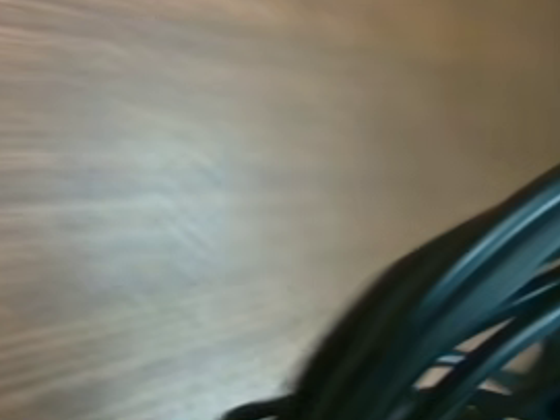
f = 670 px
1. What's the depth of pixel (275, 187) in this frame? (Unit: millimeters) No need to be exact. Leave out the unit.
361
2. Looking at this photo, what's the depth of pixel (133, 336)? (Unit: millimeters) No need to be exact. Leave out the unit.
299
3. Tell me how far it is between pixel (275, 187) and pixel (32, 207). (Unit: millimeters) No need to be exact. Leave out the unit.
133
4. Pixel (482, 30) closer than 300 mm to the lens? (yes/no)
no
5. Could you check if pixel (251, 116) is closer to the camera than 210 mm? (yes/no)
no
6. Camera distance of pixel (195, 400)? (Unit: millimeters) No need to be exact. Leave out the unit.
325
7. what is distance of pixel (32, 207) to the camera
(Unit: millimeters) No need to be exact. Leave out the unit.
265
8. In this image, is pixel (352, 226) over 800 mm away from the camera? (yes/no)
no
